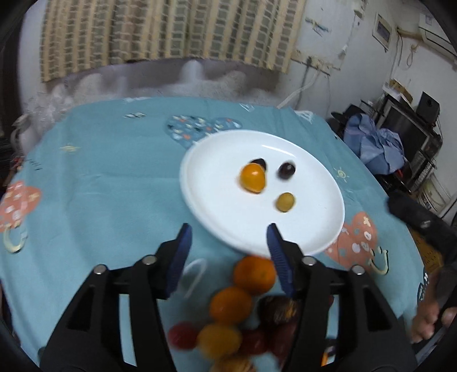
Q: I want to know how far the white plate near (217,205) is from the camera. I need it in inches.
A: ~9.1 in
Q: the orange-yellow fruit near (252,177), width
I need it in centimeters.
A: ~3.8 cm
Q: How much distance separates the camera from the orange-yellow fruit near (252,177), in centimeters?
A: ~24.4 cm
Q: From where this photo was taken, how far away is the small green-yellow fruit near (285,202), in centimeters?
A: ~23.3 cm
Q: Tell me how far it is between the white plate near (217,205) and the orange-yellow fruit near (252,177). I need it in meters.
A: ~0.062 m
